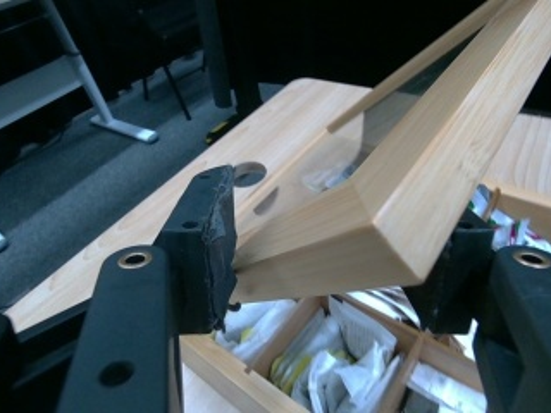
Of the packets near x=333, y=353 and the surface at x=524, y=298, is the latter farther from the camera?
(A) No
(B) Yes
A
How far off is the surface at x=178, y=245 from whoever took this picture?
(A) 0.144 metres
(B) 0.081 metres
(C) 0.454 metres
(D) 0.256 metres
B
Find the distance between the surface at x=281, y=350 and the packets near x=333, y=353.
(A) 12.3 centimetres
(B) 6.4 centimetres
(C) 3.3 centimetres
C
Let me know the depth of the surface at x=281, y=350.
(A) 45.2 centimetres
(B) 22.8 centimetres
B
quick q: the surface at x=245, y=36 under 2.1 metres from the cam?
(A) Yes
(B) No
A
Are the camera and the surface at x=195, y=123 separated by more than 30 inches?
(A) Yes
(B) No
A
